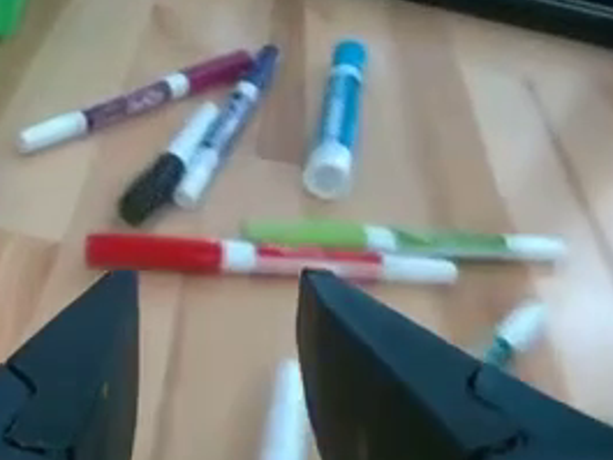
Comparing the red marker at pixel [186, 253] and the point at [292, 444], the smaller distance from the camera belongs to the point at [292, 444].
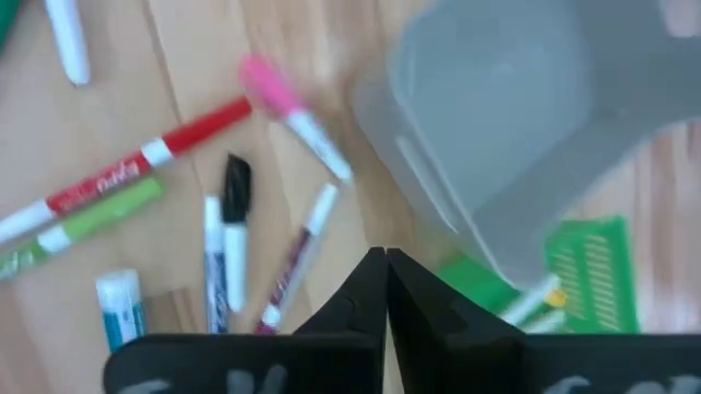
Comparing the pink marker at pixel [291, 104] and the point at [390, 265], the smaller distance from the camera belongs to the point at [390, 265].
